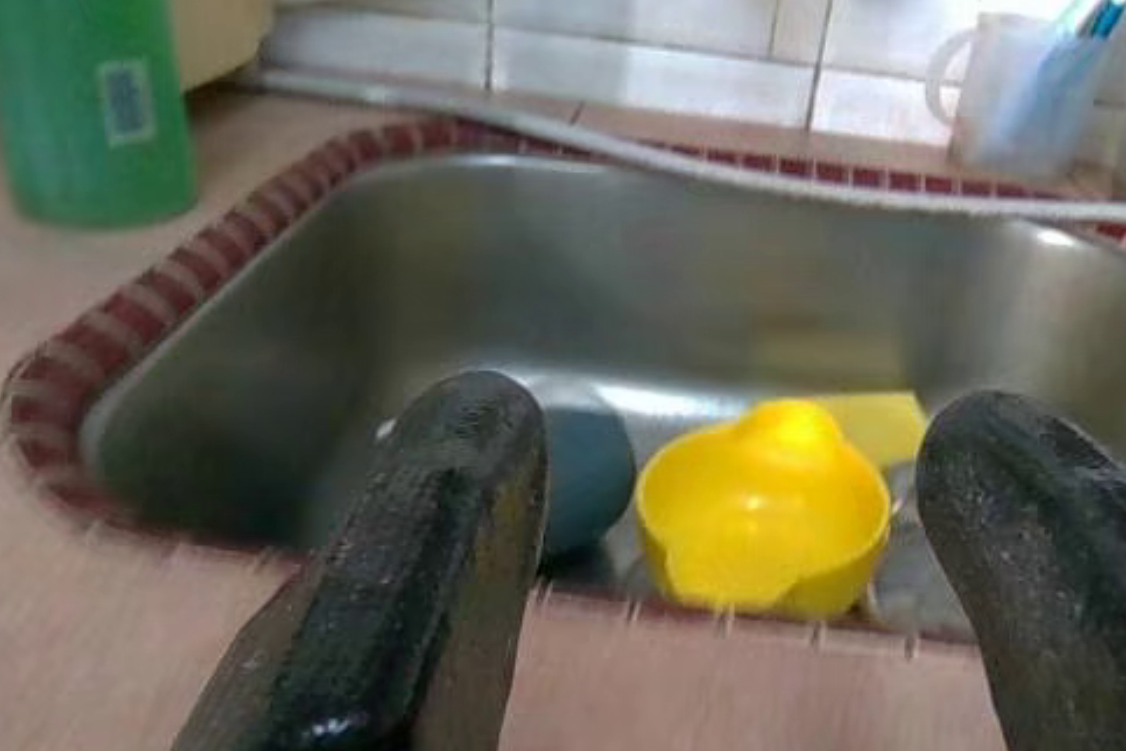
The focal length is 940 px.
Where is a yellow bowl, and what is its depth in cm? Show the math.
Location: (765, 509)
Opposite edges: (637, 490), (887, 517)
Size in pixels = √((887 - 637)² + (517 - 490)²) = 251 px
True size ≈ 10.5 cm
Distance from the camera = focal length × true size / size in pixels = 940 × 10.5 / 251 = 39.3 cm
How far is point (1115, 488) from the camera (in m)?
0.077
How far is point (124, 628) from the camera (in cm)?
17.2
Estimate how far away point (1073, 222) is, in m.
0.471
